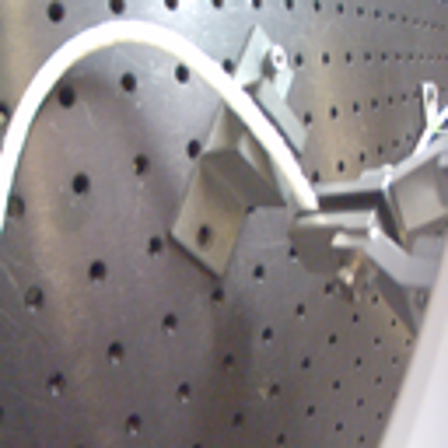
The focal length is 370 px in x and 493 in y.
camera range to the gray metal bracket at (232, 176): 0.15 meters.
